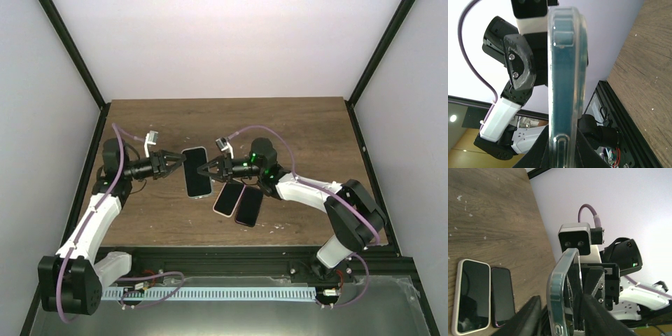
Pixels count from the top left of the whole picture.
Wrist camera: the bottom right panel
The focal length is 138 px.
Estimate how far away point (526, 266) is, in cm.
53.1
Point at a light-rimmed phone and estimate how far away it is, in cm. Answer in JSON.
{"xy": [471, 295], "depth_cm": 29.0}
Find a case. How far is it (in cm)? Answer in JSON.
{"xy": [561, 287], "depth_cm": 8.4}
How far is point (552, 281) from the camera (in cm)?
8.7
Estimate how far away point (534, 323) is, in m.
0.077
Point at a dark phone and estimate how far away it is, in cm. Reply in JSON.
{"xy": [502, 295], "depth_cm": 36.6}
